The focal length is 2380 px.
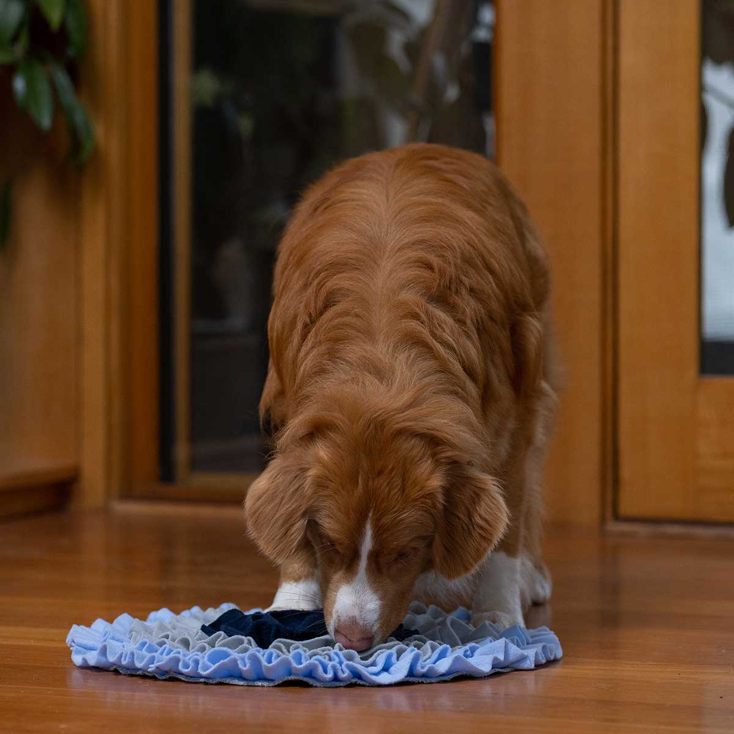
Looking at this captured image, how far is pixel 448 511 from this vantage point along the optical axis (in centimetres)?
360

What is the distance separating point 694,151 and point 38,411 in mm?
2356

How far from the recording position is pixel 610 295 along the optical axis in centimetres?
659

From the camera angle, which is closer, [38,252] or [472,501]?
[472,501]

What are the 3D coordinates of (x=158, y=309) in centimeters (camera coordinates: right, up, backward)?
(-68, 19, -772)

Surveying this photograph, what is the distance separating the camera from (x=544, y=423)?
456 centimetres

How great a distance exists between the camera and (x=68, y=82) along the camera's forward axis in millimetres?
7116

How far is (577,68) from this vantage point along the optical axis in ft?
21.6

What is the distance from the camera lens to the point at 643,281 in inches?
256

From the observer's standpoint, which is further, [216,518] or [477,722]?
[216,518]

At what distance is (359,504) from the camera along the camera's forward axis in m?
3.45

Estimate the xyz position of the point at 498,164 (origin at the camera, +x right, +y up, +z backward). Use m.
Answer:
(0.37, 0.57, -6.74)

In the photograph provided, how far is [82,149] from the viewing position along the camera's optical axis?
286 inches

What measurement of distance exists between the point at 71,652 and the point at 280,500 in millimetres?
521

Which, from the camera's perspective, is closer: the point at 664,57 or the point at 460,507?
the point at 460,507

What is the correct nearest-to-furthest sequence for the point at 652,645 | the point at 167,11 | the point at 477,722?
the point at 477,722
the point at 652,645
the point at 167,11

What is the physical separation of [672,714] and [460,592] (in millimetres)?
1290

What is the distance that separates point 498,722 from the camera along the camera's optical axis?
10.3 ft

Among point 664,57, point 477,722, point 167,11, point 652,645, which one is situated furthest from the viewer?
point 167,11

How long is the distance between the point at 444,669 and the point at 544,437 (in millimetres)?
1240

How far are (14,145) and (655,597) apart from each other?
3.33 metres

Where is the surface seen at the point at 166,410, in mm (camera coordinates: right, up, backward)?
(-657, -143, -7774)

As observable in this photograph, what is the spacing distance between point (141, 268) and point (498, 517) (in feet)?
13.7
